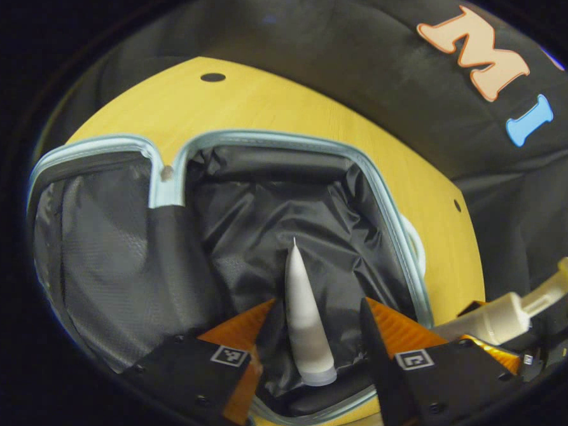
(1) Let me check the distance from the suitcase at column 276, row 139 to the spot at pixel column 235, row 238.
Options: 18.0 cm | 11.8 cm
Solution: 11.8 cm
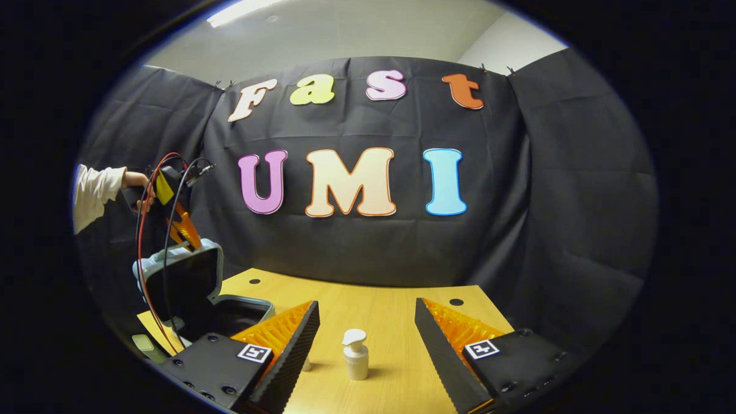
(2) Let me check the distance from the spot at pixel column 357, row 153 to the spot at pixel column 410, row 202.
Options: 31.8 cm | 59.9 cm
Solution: 31.8 cm
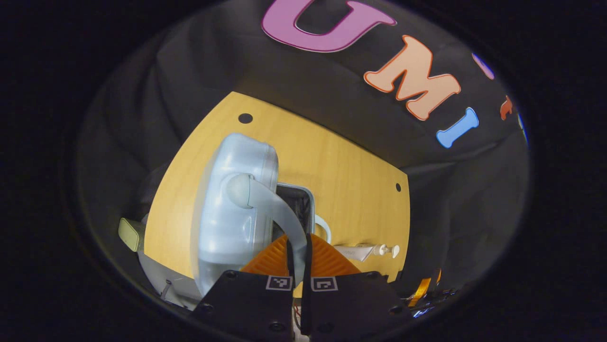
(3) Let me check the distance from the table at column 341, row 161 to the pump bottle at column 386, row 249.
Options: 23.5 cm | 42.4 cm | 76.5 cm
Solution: 42.4 cm
